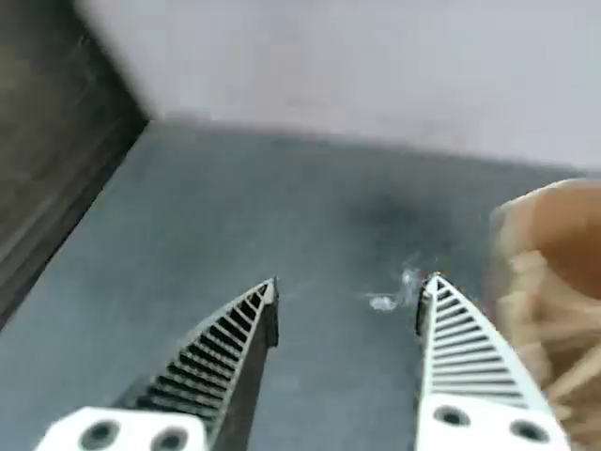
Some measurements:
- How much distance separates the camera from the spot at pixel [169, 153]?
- 56.0 centimetres
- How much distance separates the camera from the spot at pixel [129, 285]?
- 45.1 centimetres
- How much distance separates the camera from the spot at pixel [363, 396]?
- 35.3 centimetres
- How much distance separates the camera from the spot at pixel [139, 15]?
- 46.1 centimetres
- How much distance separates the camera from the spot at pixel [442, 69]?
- 39.8 centimetres
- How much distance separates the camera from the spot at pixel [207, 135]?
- 56.9 centimetres
